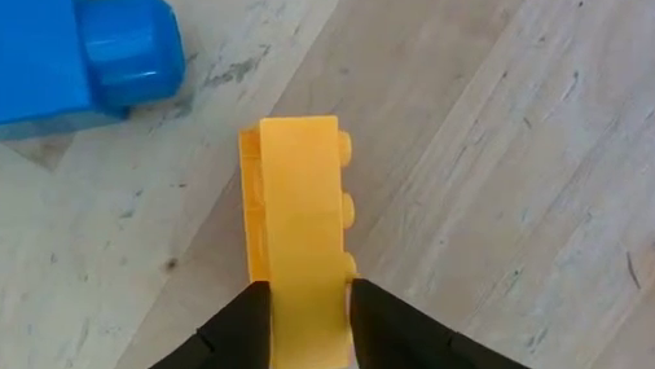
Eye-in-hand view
<question>In the gripper's own coordinates, how far up or down is the yellow studded block located at (x=297, y=242) from its approach axis?</question>
<answer>0.015m up</answer>
<question>What is the blue block located at (x=33, y=61)'s position relative to the fingertips, in the tool frame?</question>
<answer>0.063m left / 0.057m up / 0.004m forward</answer>
<question>how far away is the yellow studded block located at (x=297, y=242) from the camera in this shot</question>
<answer>0.103m</answer>
<question>How far left/right must the TCP travel to sit in line with the yellow studded block located at (x=297, y=242)?</question>
<answer>0.003m left</answer>
